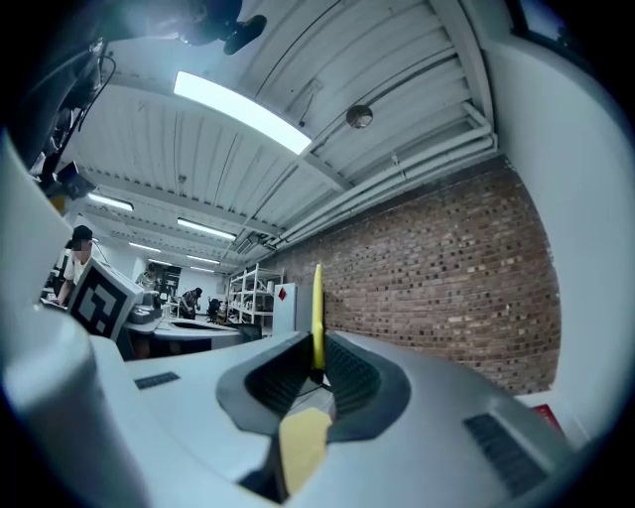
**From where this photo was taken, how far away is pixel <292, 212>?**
103.0 inches

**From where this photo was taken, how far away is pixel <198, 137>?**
43.5 inches

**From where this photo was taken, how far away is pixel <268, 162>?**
61.9 inches

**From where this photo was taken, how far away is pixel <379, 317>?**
58.8 inches

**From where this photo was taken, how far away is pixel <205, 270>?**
169.0 inches

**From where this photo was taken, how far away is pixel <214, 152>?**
52.5 inches

